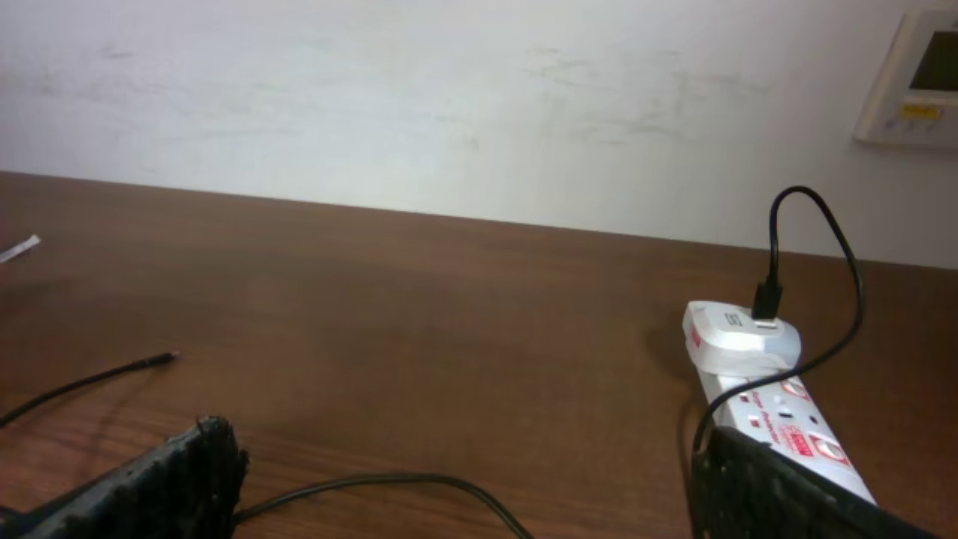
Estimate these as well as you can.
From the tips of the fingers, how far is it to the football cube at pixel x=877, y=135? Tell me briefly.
I can't spot any football cube.
